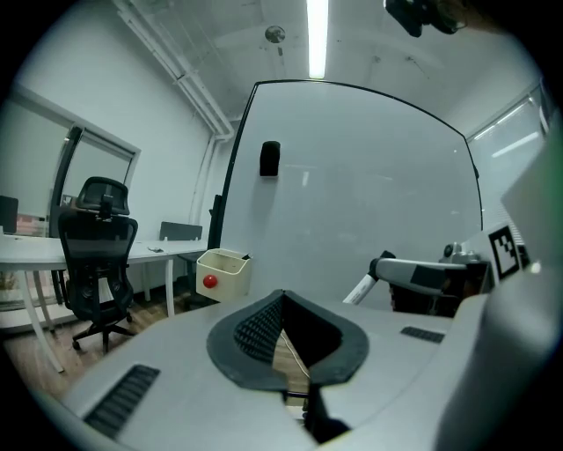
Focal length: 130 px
Estimate the camera's range to the spot at pixel x=293, y=256. (in centimeters)
=> It's 36.0 centimetres away.
Is the marker at x=359, y=291 nearer than 6 centimetres to the camera or not? Yes or no?
=> No
Hey, which is nearer the camera, the spot at pixel x=329, y=176 or the spot at pixel x=228, y=121?
=> The closer one is the spot at pixel x=329, y=176.
